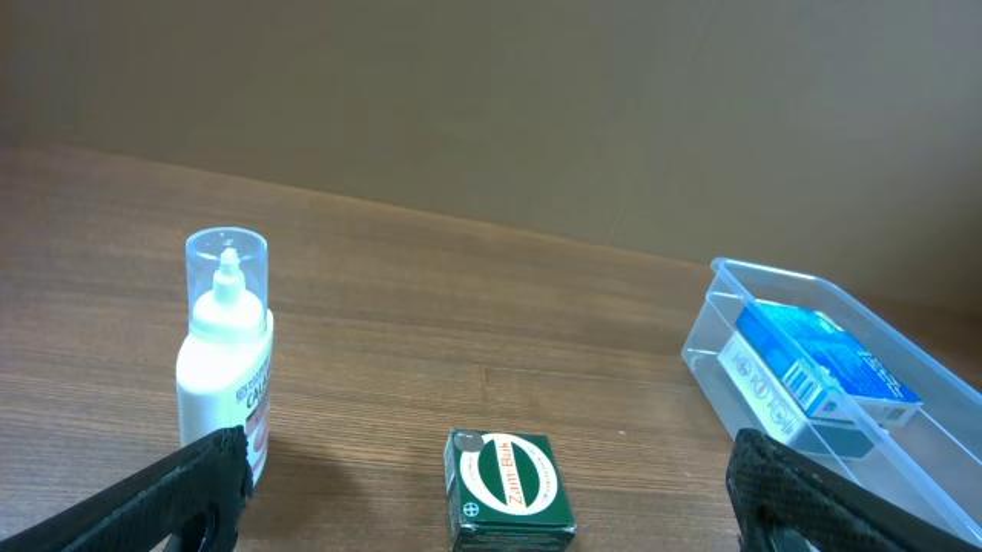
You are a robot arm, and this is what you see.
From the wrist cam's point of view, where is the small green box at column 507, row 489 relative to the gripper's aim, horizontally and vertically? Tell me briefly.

Move 0.8 centimetres to the right and 14.3 centimetres down.

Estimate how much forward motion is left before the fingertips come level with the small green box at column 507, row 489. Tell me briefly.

About 11.5 centimetres along the axis.

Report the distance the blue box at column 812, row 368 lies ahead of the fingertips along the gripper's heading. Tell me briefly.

The blue box at column 812, row 368 is 21.3 centimetres ahead.

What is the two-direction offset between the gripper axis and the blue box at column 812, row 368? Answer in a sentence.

The gripper should go 22.5 centimetres to the right and 13.8 centimetres down.

